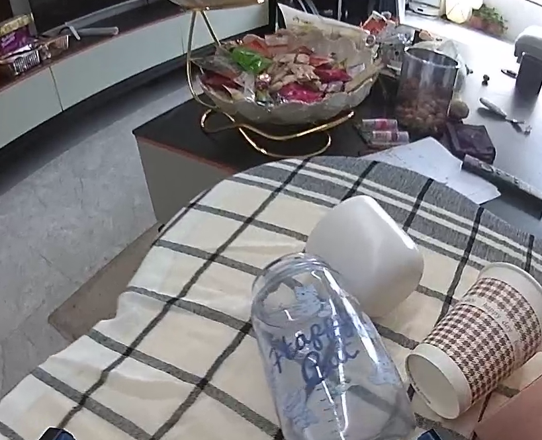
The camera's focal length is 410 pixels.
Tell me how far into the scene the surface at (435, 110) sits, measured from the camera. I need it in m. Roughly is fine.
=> 0.67 m
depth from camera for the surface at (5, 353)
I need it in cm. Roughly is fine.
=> 79 cm
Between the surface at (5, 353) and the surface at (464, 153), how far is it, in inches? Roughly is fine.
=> 42 in
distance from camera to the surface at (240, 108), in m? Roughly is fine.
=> 0.57 m
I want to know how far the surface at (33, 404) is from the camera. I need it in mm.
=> 228 mm
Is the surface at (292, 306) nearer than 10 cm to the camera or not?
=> Nope
